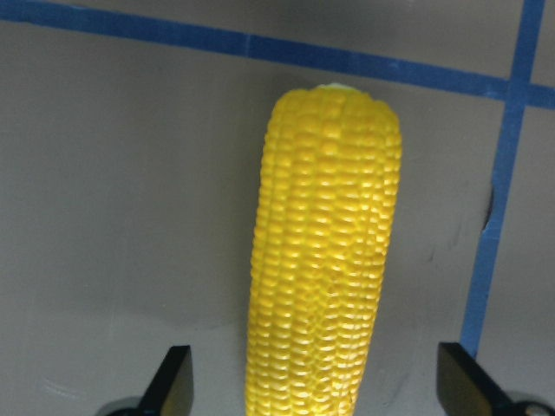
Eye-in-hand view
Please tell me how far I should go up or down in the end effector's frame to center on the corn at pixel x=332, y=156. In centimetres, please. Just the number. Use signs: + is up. 7.8
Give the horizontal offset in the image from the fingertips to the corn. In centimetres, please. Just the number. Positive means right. 0.5
